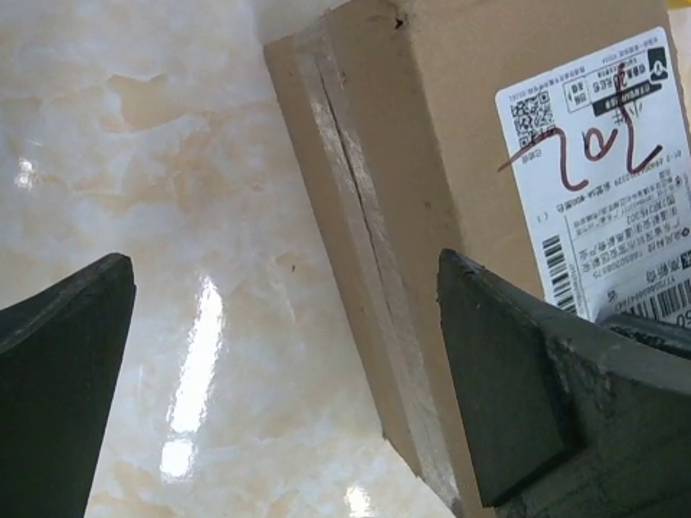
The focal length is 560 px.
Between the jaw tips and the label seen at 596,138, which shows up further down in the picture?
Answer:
the jaw tips
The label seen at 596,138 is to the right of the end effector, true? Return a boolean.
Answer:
true
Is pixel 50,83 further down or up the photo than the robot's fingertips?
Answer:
up
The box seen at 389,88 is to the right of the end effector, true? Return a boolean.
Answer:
true
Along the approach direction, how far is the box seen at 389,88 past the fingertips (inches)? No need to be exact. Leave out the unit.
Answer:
3
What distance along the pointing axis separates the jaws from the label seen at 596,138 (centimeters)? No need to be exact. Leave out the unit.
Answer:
6
